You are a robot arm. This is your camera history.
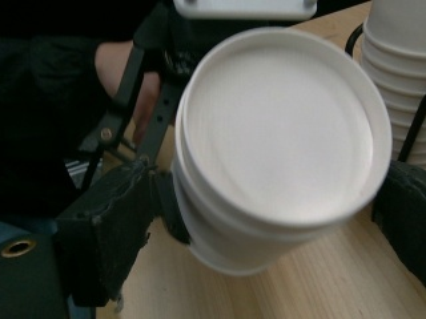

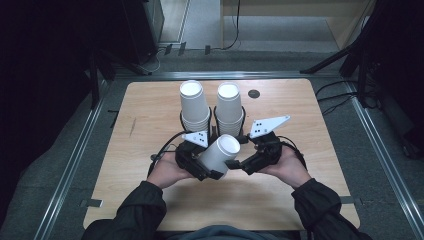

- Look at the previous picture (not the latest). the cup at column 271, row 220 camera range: 84 mm
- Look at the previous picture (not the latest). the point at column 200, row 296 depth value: 246 mm
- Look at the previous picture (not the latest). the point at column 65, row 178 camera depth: 365 mm
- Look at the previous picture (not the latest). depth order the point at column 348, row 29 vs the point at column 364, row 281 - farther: The point at column 348, row 29
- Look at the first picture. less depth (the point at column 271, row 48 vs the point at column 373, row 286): The point at column 271, row 48
